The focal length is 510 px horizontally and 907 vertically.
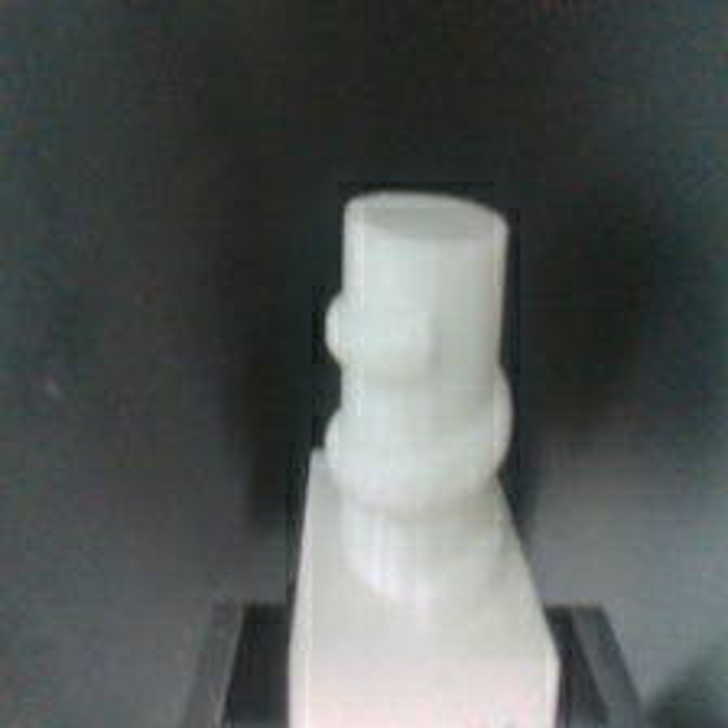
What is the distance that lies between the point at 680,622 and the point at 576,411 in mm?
33

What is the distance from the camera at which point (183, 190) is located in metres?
0.08

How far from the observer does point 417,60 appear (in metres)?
0.08

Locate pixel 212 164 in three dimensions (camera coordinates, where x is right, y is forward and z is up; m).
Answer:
(-0.024, 0.080, 0.017)

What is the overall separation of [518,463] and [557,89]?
0.04 metres

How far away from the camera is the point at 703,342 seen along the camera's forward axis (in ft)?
0.28

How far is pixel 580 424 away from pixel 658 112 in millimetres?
30

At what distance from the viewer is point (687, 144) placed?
80mm

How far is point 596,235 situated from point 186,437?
0.07 m

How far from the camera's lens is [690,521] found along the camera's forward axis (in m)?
0.09

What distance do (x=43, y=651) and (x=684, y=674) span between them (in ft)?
0.40

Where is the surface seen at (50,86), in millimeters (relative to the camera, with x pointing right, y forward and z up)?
(-48, 78, 23)

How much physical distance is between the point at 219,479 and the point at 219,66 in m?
0.04

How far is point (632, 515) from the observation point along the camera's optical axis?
0.304 ft

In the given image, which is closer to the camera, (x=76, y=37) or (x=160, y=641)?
(x=76, y=37)

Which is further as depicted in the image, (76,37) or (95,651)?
(95,651)

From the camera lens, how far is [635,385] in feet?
0.29

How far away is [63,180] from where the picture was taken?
0.265ft

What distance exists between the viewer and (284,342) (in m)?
0.09

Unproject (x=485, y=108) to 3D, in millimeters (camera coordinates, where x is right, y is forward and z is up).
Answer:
(18, 79, 21)
